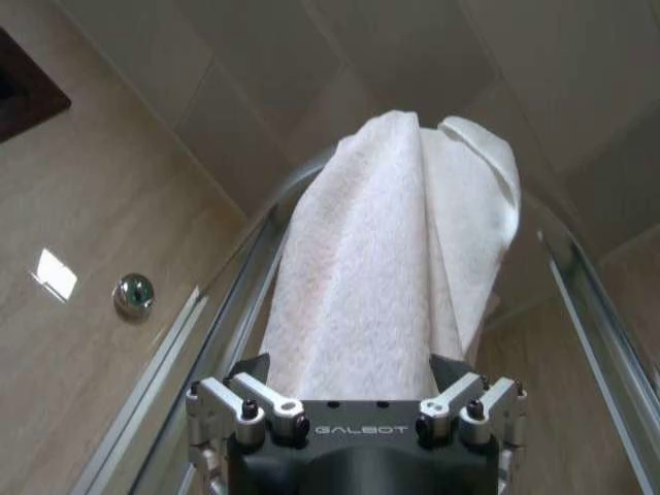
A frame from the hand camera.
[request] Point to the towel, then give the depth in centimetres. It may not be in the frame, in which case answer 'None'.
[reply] [387, 278], 28.4 cm
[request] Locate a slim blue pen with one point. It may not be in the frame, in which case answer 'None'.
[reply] None
